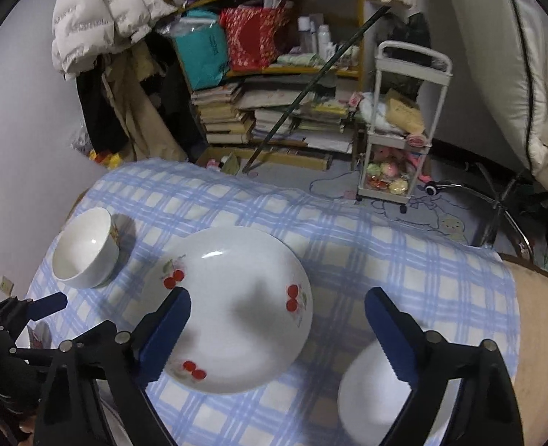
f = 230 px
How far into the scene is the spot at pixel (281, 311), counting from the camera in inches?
8.8 in.
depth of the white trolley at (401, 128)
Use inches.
20.7 in.
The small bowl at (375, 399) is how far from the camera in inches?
6.0 in.
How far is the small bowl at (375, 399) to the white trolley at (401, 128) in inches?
24.7 in.
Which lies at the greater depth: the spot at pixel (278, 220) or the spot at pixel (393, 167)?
The spot at pixel (393, 167).
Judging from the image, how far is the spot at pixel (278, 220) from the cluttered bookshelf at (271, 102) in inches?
26.3 in.
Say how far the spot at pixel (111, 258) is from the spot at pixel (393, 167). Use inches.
33.8 in.
